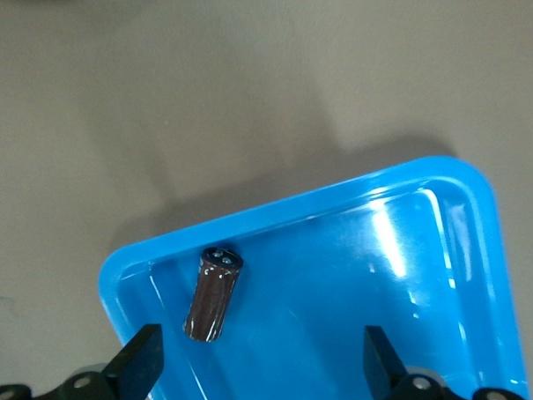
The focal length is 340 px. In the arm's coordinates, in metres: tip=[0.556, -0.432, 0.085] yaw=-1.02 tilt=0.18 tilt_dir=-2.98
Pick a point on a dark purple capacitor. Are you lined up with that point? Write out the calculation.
Dark purple capacitor: pixel (220, 264)
Going straight down, the gripper lands at: (278, 272)
Offset right in the image: about -0.036 m
Offset up in the image: about 0.015 m
Image right, in the arm's axes = (cos(yaw), sin(yaw)) = (cos(-1.02), sin(-1.02)) = (0.523, -0.852)
Image up, in the arm's axes = (-sin(yaw), cos(yaw)) = (0.852, 0.523)
Move = offset right * image right + offset up * image up = -0.036 * (0.523, -0.852) + 0.015 * (0.852, 0.523) = (-0.006, 0.039) m
Target = tip + move = (0.556, -0.432) + (-0.006, 0.039) = (0.550, -0.393) m
Length of the move = sqrt((-0.006)^2 + 0.039^2) = 0.039 m
Lined up (within 0.02 m)? 0.039 >= 0.02, so no
